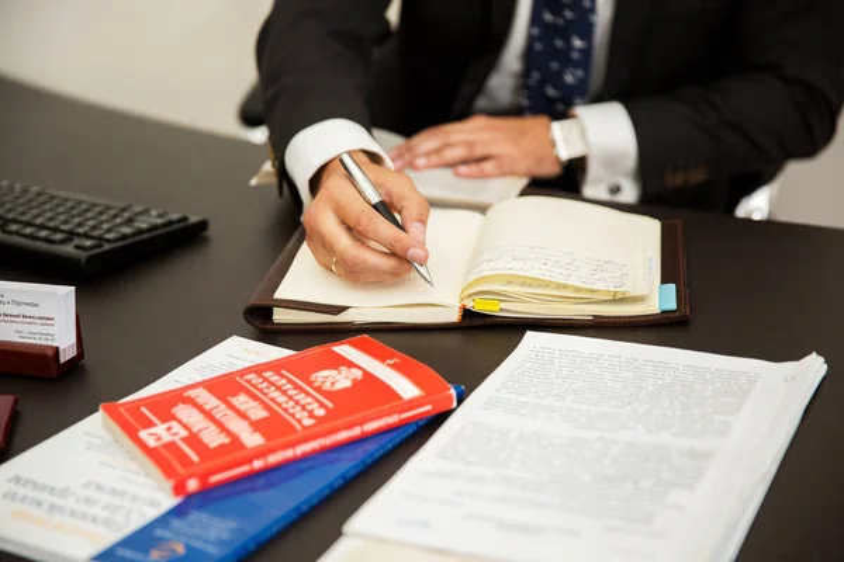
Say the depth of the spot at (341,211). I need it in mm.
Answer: About 1125 mm
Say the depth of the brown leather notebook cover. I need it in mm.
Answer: About 1061 mm
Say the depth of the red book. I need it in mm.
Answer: About 918 mm
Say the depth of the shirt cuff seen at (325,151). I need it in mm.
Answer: About 1230 mm
